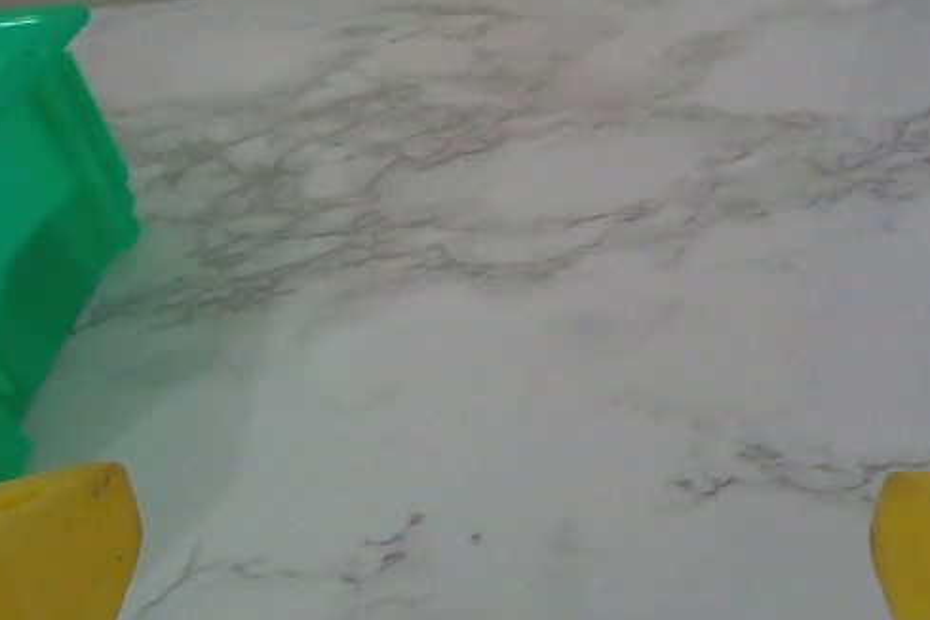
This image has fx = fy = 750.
### Given the gripper's current pointing direction, how far ahead of the fingertips is the green container @ (14, 204)? Roughly is fine.
12 centimetres in the pointing direction.

### How far left or right of the fingertips is the green container @ (14, 204)? Roughly is fine.
From here, 14 centimetres left.

